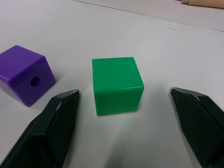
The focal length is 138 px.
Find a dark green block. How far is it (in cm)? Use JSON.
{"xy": [116, 86], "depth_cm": 8.0}
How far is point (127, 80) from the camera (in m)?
0.084
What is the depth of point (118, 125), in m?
0.092
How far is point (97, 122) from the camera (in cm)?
9.3
